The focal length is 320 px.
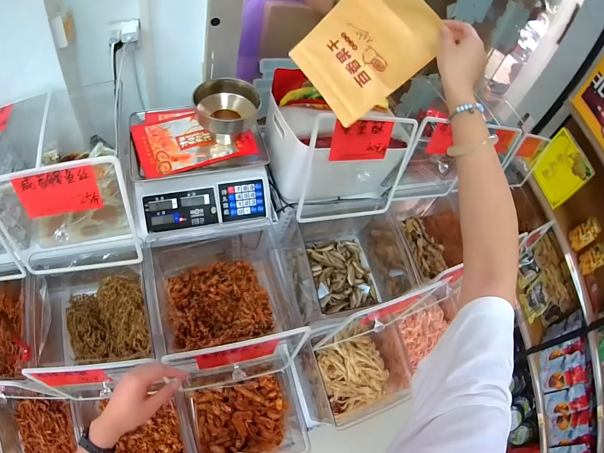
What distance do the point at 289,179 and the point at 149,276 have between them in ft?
1.323

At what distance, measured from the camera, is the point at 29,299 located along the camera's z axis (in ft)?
1.617

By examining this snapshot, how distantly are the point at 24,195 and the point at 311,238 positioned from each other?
81.8 cm

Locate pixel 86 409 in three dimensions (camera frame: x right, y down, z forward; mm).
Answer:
(-525, 483, 571)

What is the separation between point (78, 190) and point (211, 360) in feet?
1.305

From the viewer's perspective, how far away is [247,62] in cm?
112.0

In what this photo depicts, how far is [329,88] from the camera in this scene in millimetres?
524

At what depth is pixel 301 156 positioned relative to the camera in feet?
2.233

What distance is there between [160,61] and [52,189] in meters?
0.524

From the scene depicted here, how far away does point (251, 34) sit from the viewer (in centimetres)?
105.4

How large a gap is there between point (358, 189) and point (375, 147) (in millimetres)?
190

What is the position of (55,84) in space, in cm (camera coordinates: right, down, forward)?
(-55.6, -34.4, 51.9)

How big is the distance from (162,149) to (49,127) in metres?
0.337

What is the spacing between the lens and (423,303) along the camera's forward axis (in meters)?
1.068

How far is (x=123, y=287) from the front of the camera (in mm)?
723

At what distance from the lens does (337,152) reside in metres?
0.682

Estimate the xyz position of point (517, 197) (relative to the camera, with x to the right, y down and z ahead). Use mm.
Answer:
(1016, -131, 1221)

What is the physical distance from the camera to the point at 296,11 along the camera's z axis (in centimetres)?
99.2
